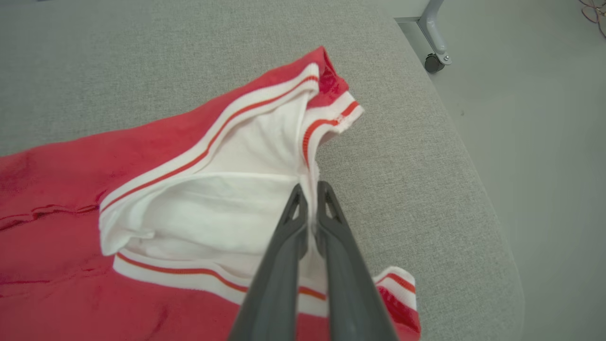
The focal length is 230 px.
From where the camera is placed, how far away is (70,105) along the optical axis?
0.186m

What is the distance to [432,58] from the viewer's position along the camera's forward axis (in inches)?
30.55

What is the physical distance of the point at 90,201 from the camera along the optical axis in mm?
156

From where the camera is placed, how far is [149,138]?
17.7 centimetres

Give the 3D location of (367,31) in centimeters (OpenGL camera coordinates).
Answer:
(8.1, 17.1, -28.6)

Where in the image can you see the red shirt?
(62,199)

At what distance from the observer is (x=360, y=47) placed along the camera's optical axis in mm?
270

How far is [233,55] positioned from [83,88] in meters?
0.134

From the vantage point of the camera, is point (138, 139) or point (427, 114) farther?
point (427, 114)

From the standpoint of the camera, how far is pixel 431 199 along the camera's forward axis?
0.209m

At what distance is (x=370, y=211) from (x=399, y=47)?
0.729ft

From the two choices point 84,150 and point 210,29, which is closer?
point 84,150

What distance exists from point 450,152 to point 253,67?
0.709 ft

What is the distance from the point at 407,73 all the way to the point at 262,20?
0.178 m

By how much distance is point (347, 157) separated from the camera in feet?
0.685

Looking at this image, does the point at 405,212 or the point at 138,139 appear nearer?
the point at 138,139

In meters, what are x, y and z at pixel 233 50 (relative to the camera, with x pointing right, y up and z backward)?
(-0.070, 0.121, -0.235)

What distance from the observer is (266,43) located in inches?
9.70
